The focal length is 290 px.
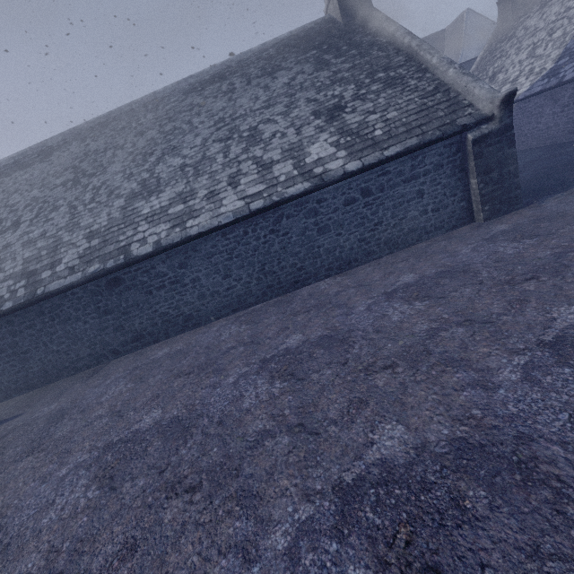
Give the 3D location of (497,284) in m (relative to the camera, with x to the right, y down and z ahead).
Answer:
(4.09, -0.04, 5.58)

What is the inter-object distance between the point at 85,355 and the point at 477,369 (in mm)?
11271

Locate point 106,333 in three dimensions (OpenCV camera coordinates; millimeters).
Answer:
(-6066, 1550, 9633)

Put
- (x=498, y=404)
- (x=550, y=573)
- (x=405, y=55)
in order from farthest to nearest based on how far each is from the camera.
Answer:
(x=405, y=55) > (x=498, y=404) > (x=550, y=573)

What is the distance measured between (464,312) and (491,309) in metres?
0.40

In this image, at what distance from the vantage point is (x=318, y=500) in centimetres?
312

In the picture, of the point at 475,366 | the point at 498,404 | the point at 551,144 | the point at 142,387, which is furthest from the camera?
the point at 551,144

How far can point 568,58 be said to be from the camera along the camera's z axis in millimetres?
14359

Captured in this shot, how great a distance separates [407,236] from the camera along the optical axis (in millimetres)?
9211

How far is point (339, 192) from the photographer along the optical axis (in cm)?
867

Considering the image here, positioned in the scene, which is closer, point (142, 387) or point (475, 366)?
point (475, 366)

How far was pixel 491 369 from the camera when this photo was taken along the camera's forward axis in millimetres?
3834

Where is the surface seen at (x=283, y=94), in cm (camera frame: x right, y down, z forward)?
(-12, -717, 1070)

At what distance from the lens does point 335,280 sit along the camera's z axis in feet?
29.6

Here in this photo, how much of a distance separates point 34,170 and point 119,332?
9240mm

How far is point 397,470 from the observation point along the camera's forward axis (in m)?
3.10

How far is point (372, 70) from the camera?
10.2m

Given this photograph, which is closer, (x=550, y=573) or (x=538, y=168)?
(x=550, y=573)

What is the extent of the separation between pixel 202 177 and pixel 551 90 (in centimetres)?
1860

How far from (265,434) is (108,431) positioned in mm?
3790

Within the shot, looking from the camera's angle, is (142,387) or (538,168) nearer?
(142,387)

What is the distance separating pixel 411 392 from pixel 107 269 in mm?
8909

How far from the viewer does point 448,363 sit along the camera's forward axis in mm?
4207
